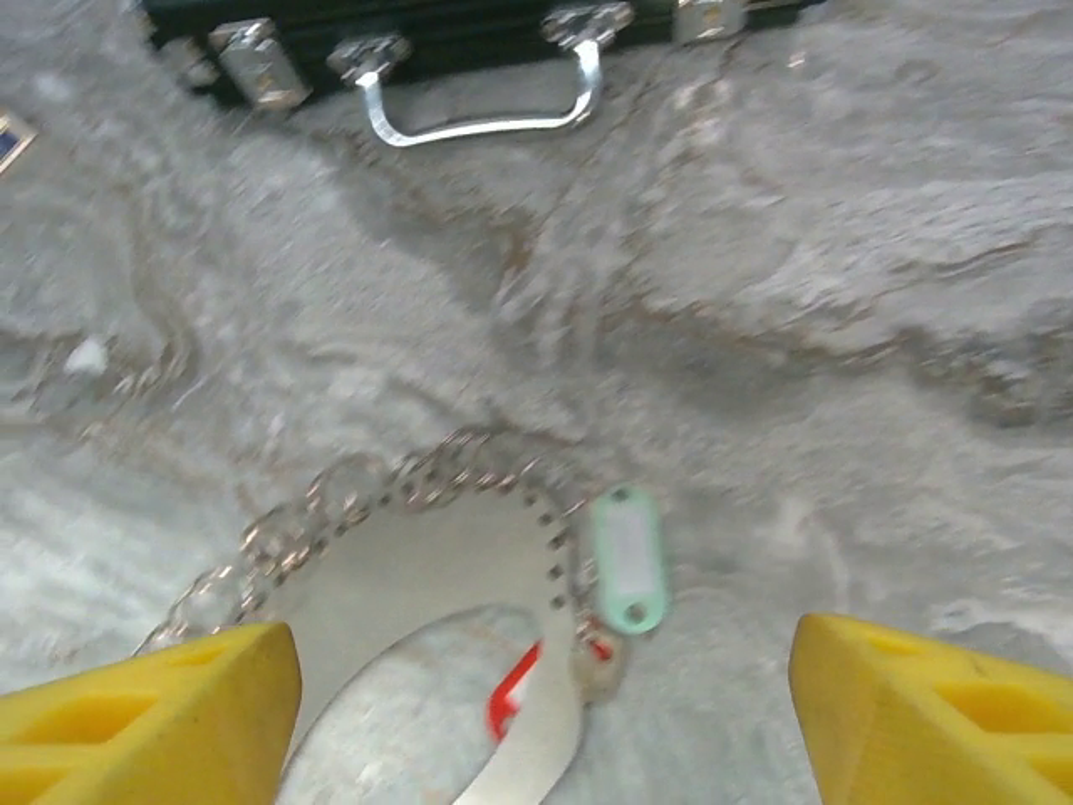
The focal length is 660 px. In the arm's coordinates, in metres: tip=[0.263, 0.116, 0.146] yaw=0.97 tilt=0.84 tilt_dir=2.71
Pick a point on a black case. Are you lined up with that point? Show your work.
Black case: at (456, 34)
Spot straight below the gripper: (620, 659)
Gap right in the image ~ -0.051 m
Gap up in the image ~ 0.248 m
Image right, in the arm's axes = (cos(yaw), sin(yaw)) = (cos(0.97), sin(0.97)) = (0.565, 0.825)
Image up, in the arm's axes = (-sin(yaw), cos(yaw)) = (-0.825, 0.565)
Move = gap right * image right + gap up * image up = -0.051 * (0.565, 0.825) + 0.248 * (-0.825, 0.565) = (-0.233, 0.098) m
Target = tip + move = (0.263, 0.116) + (-0.233, 0.098) = (0.030, 0.214) m
Distance to move = sqrt((-0.233)**2 + 0.098**2) = 0.253 m
Lined up (within 0.02 m)? 0.253 >= 0.02, so no
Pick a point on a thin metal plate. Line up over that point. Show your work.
Thin metal plate: at (408, 571)
Spot straight below the gripper: (620, 659)
Gap right in the image ~ -0.074 m
Gap up in the image ~ 0.030 m
Image right, in the arm's axes = (cos(yaw), sin(yaw)) = (cos(0.97), sin(0.97)) = (0.565, 0.825)
Image up, in the arm's axes = (-sin(yaw), cos(yaw)) = (-0.825, 0.565)
Move = gap right * image right + gap up * image up = -0.074 * (0.565, 0.825) + 0.030 * (-0.825, 0.565) = (-0.067, -0.044) m
Target = tip + move = (0.263, 0.116) + (-0.067, -0.044) = (0.196, 0.072) m
Distance to move = sqrt((-0.067)**2 + (-0.044)**2) = 0.080 m
Lined up before the move (within 0.02 m)? 0.080 >= 0.02, so no
